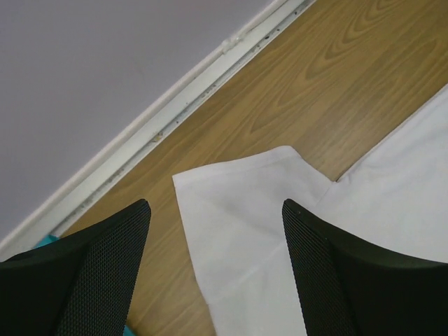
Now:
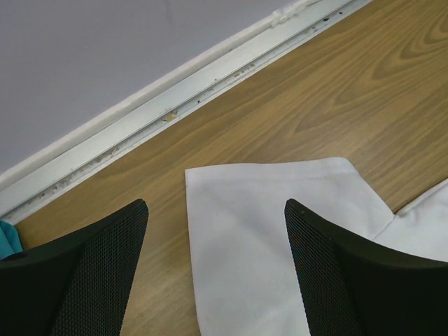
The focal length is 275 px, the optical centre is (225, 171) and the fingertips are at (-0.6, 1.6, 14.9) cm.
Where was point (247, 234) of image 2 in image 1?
[225, 215]
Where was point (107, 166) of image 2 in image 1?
[116, 183]
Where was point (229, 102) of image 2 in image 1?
[197, 119]
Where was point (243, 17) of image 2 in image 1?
[199, 52]
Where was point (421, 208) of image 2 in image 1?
[353, 173]
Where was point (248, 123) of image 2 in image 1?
[215, 132]
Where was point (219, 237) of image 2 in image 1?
[205, 221]
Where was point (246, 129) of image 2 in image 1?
[213, 137]
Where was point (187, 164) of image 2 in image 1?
[174, 171]
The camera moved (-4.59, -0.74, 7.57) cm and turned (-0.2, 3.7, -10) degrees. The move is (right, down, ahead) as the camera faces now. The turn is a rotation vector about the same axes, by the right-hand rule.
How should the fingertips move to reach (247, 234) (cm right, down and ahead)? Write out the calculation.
In image 1: (225, 215)
Lens distortion: small
Without the rotation = (225, 215) rotated by (0.2, -3.7, 10) degrees = (200, 212)
Shift in x = 200 - 247 = -47 px
Pixels from centre = 200 - 225 = -25 px
Depth = (focal length × move right - pixels from centre × move ahead) / shift = (275 × (-4.59) - (-25) × 7.57) / (-47) = (-1262.25 - (-189.25)) / (-47) = -1073 / (-47) = 22.8 cm
Right of the camera = (x - centre x) × depth / focal length = (247 - 225) × 22.8 / 275 = 1.8 cm
Down from the camera = (y - centre y) × depth / focal length = (234 - 171) × 22.8 / 275 = 5.2 cm
Offset = (right, down, depth) - fingertips = (1.8, 5.2, 22.8) - (-0.6, 1.6, 14.9) = (2.4, 3.6, 7.9) cm
Between the fingers? no
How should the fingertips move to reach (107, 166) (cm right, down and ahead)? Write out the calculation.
In image 1: (116, 183)
Lens distortion: small, but the shift is too small to rely on once the turn is undone
Depth by eye ≈ 23.6 cm
Right of the camera ≈ -10.3 cm
Down from the camera ≈ -0.5 cm
Offset = (right, down, depth) - fingertips = (-10.3, -0.5, 23.6) - (-0.6, 1.6, 14.9) = (-9.7, -2.1, 8.7) cm
Between the fingers? no
